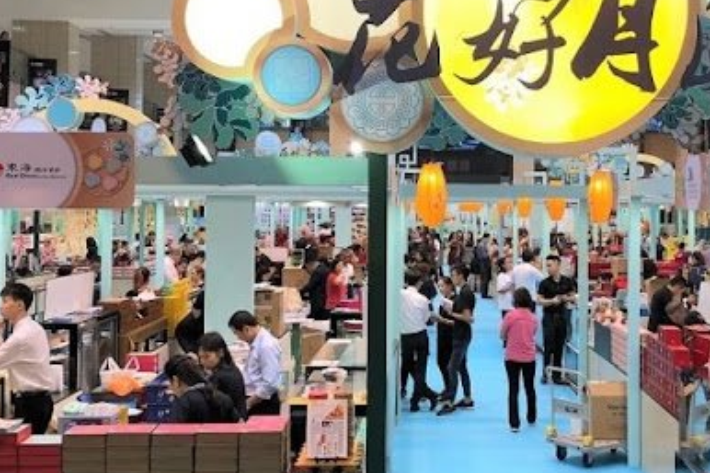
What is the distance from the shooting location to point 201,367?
626cm

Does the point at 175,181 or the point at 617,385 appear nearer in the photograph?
the point at 175,181

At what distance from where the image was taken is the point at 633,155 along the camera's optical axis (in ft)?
30.6

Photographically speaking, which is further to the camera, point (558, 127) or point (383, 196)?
point (383, 196)

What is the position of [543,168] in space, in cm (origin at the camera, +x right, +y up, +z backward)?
(448, 162, -2499)

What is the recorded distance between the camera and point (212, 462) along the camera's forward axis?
4.91 m

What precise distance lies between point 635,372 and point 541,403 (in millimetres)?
3315

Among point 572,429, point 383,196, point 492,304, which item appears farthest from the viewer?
point 492,304

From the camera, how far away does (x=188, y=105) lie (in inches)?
232

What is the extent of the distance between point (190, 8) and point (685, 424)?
15.0ft

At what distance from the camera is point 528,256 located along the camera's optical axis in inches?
781

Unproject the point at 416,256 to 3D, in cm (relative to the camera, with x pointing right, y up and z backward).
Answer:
(132, -43, -2257)

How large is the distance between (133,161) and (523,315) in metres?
6.12

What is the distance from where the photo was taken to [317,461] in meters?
4.97

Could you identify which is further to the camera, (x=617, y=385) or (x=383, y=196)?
(x=617, y=385)

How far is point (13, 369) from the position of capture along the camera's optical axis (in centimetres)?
724

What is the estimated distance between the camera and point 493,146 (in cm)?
439

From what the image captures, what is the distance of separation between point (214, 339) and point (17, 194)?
4.82ft

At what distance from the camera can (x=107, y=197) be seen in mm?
5295

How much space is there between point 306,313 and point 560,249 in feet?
36.7

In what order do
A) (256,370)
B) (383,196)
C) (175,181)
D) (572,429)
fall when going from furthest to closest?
(572,429)
(256,370)
(175,181)
(383,196)

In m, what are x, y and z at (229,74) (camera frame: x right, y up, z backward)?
(-0.55, 0.71, -4.72)

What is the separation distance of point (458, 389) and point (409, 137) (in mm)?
9134
